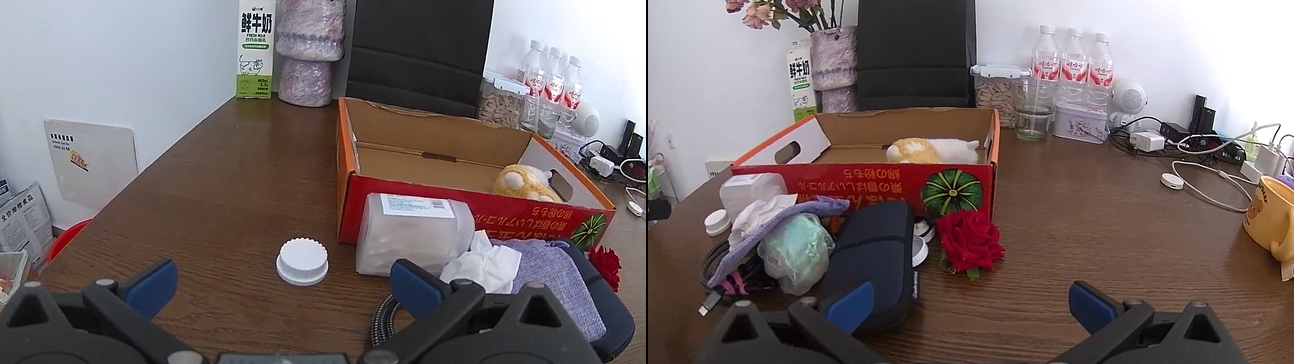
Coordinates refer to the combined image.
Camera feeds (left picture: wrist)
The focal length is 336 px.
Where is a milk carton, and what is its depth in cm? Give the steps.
Pixel: (256, 42)
Edge pixels: (237, 40), (274, 42)
Span in pixels = √((274 - 237)² + (42 - 40)²) = 37 px
Physical span ≈ 7.1 cm
Distance = focal length · physical span / span in pixels = 336 · 7.1 / 37 = 64.5 cm
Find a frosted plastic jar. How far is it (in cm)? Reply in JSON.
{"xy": [411, 237], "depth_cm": 23.2}
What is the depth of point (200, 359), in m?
0.059
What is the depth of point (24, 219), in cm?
105.2
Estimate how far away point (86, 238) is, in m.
0.273
